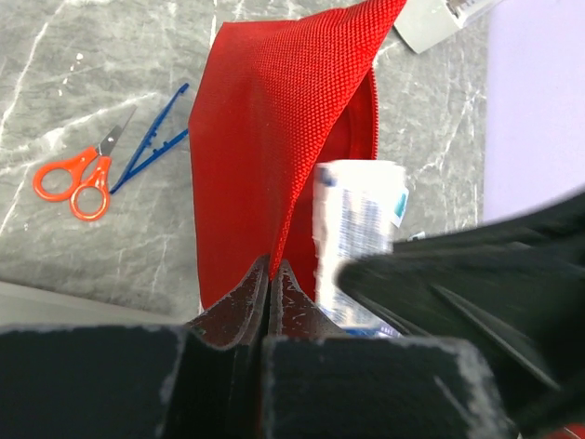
<question>Say which is more distant from the camera: point (520, 206) or point (349, 219).
A) point (520, 206) B) point (349, 219)</question>
<answer>A)</answer>
<question>is point (529, 390) further away than 0.069m from cam
A) No B) Yes</question>
<answer>B)</answer>
<question>Which is closest to the camera between point (377, 119) and point (100, 300)?
A) point (100, 300) B) point (377, 119)</question>
<answer>B)</answer>
<question>please estimate depth for point (44, 262)
A) 0.082m B) 0.233m C) 0.138m</question>
<answer>B)</answer>
<question>I want to know how far point (123, 239) is from the camera.
A) 0.266m B) 0.064m C) 0.130m</question>
<answer>A)</answer>
<question>Can you measure point (44, 262) to point (123, 239)?
A) 0.075m B) 0.024m C) 0.051m D) 0.035m</question>
<answer>C)</answer>
